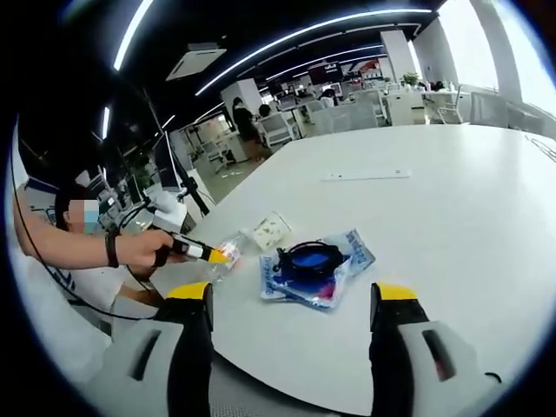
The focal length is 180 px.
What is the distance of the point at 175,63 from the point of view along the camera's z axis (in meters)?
2.060

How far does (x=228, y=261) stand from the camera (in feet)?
1.268

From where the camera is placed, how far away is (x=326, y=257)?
324mm

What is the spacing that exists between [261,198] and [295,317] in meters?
0.478

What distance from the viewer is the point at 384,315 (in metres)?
0.066

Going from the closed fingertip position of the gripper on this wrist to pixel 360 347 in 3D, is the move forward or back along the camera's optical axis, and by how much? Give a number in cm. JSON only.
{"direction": "forward", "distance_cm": 5.4}

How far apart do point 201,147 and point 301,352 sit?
5.458 metres

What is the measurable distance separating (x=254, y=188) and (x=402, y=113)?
9.600 feet

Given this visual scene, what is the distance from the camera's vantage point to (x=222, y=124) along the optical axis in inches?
198.58

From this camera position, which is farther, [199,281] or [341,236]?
[199,281]

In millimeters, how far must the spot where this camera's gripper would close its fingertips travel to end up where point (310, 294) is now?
182

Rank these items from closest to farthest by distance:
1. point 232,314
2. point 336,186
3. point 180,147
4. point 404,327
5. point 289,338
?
point 404,327 < point 289,338 < point 232,314 < point 336,186 < point 180,147

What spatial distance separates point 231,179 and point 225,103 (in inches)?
114.38

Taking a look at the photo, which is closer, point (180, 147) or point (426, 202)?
point (426, 202)

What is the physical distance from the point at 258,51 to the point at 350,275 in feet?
17.016

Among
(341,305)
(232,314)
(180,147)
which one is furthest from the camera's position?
(180,147)

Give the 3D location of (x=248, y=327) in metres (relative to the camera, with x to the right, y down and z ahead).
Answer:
(-0.069, 0.222, 0.265)

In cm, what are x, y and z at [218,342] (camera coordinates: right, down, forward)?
(-12.7, 25.7, 24.5)

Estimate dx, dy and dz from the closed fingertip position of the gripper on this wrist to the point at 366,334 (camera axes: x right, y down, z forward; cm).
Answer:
(10.1, 13.4, 6.7)

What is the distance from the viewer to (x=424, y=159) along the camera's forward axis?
1.656 ft

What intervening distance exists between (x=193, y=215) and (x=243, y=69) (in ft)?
15.487

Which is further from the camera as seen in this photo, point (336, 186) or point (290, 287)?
point (336, 186)

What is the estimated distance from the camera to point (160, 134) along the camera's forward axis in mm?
644

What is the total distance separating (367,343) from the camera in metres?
0.182

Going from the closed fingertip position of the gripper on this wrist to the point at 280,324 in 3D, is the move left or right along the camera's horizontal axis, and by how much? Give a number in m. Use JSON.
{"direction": "left", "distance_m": 0.024}

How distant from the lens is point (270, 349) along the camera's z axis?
0.721 feet

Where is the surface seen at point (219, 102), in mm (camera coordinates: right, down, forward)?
(-2161, -3153, 4894)
